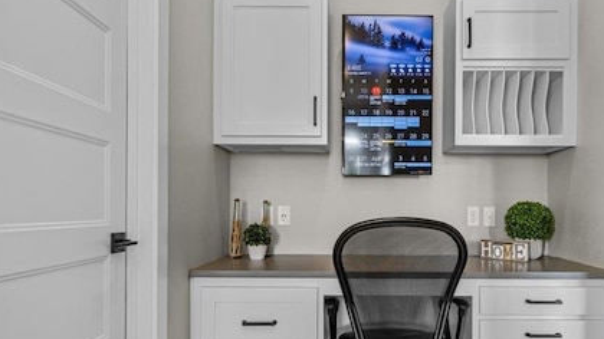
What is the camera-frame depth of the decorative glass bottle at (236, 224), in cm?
256.2
